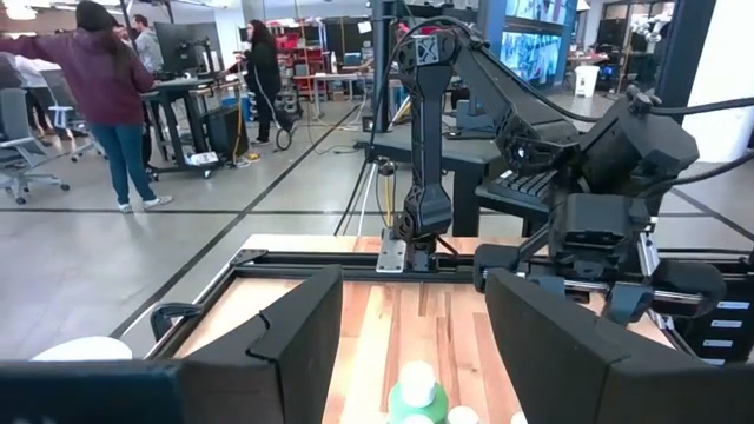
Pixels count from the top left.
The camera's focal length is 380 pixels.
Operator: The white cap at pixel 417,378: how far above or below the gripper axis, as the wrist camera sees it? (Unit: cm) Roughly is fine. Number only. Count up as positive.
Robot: -17
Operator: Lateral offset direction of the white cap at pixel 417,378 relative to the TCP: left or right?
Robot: right
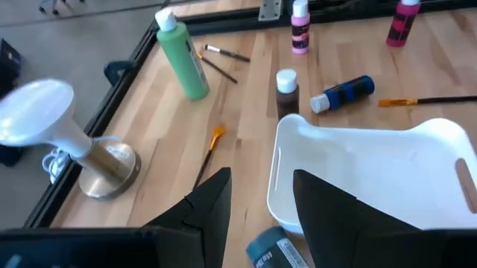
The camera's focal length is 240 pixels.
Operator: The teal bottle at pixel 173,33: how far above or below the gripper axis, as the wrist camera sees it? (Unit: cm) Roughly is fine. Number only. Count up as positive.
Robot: +8
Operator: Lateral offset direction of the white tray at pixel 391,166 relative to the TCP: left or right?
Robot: right
